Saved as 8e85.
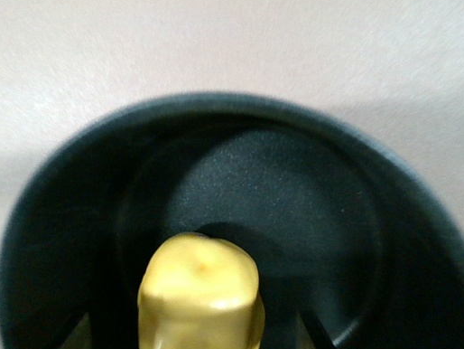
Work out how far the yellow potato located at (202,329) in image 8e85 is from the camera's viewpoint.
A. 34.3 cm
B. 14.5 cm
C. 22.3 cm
B.
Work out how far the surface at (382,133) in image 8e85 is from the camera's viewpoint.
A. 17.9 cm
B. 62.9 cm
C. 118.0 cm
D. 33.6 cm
A.
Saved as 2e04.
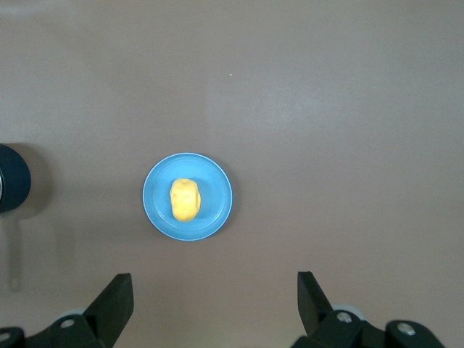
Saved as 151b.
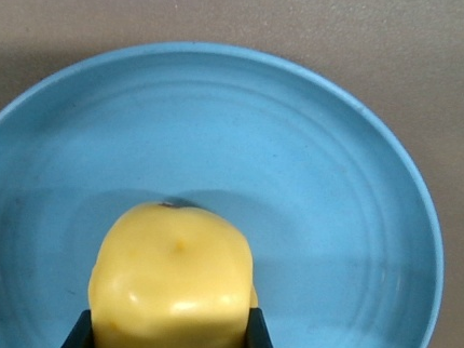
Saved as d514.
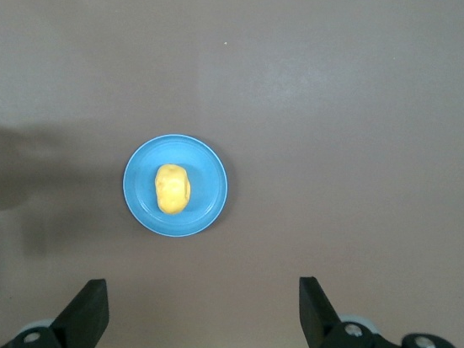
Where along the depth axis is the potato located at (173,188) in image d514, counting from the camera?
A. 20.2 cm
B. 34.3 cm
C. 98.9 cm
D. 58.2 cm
D.
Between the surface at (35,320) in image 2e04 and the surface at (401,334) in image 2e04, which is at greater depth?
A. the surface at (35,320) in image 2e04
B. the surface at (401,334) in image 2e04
A.
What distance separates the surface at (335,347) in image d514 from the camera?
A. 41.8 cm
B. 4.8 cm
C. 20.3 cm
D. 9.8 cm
D.
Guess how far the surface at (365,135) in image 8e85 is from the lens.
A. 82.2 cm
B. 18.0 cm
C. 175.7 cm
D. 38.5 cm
B.
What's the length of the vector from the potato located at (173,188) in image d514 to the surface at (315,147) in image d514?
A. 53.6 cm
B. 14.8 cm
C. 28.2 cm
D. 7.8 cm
C.
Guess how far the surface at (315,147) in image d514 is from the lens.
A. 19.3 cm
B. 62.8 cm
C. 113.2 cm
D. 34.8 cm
B.
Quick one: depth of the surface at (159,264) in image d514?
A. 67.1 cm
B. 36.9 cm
A.
